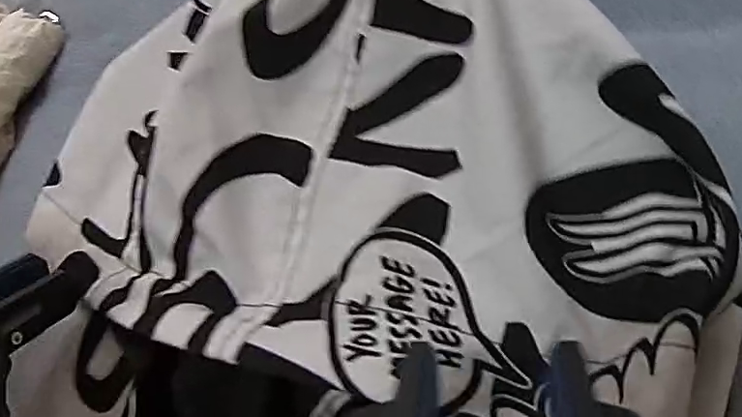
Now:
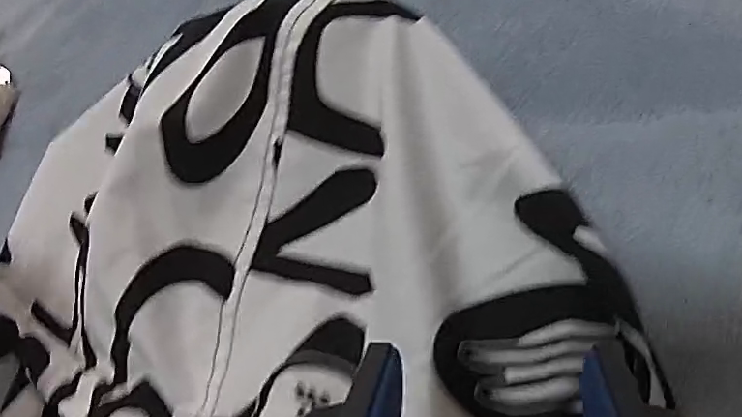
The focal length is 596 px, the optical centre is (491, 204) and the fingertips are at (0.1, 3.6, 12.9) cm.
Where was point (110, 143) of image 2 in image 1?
[174, 58]
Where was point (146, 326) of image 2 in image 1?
[214, 216]
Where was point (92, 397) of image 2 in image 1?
[148, 295]
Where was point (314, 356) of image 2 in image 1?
[397, 232]
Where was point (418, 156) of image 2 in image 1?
[504, 42]
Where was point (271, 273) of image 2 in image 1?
[350, 161]
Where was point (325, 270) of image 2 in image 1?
[409, 151]
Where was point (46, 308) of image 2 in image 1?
[98, 224]
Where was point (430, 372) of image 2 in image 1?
[518, 242]
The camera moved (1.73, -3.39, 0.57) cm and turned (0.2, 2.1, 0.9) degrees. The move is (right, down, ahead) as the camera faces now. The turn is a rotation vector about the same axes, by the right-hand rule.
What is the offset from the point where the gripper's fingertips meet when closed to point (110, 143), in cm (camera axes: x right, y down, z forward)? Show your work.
Same point in image 1: (174, 58)
Lens distortion: too large to triangulate
Depth ≈ 19.8 cm
Right of the camera ≈ -15.0 cm
Down from the camera ≈ -2.4 cm
Offset = (right, down, depth) − fingertips = (-15.0, -2.4, 19.8) − (0.1, 3.6, 12.9) = (-15.1, -6.0, 6.9) cm
Between the fingers? no
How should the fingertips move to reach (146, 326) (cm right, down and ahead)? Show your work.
Same point in image 1: (214, 216)
Lens distortion: too large to triangulate
Depth ≈ 16.7 cm
Right of the camera ≈ -11.2 cm
Down from the camera ≈ 4.0 cm
Offset = (right, down, depth) − fingertips = (-11.2, 4.0, 16.7) − (0.1, 3.6, 12.9) = (-11.3, 0.4, 3.8) cm
Between the fingers? no
